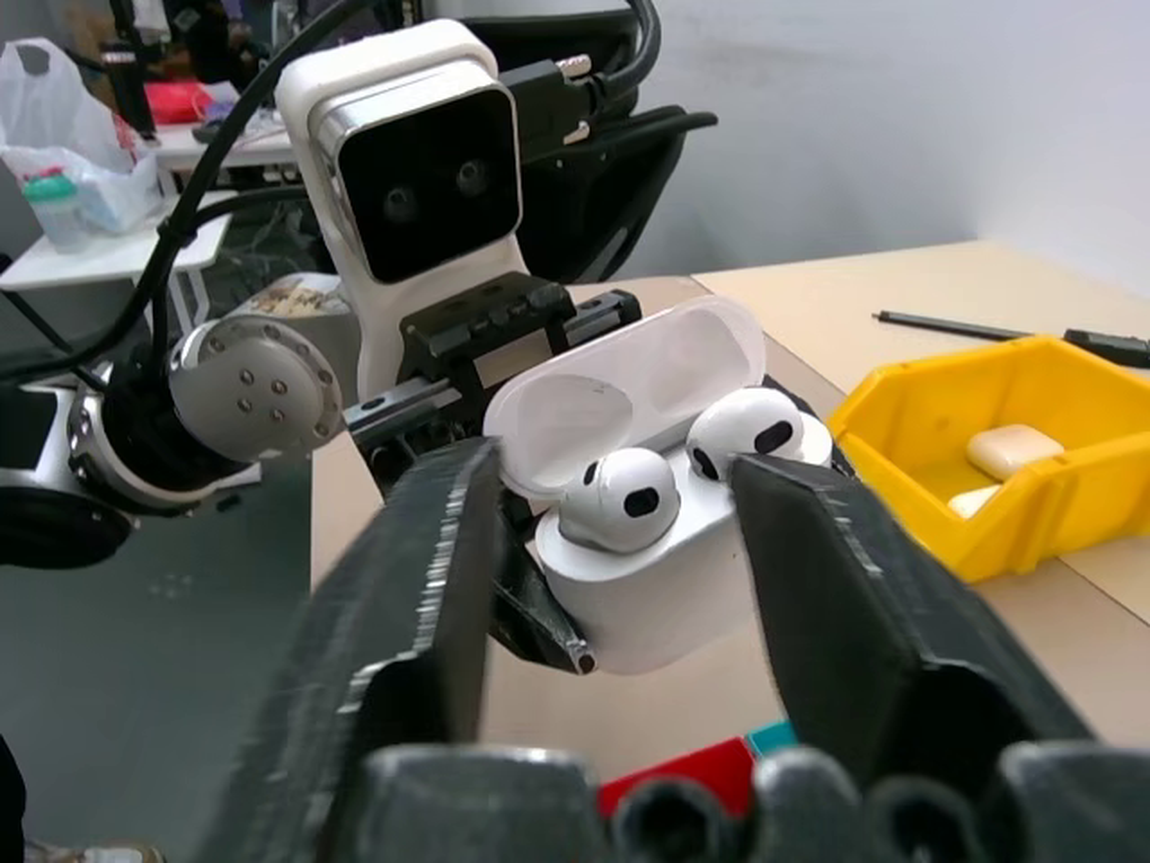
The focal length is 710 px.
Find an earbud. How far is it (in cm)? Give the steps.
Pixel: (617, 507)
Opposite edges: (561, 500), (678, 500)
Size in pixels = 678 - 561 = 117 px
Physical size ≈ 1.8 cm
Depth = focal length * physical size / size in pixels = 710 * 1.8 / 117 = 10.9 cm
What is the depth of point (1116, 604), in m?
0.344
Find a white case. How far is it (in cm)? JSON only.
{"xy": [633, 387], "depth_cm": 12.1}
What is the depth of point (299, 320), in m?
0.245
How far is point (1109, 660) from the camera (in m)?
0.316
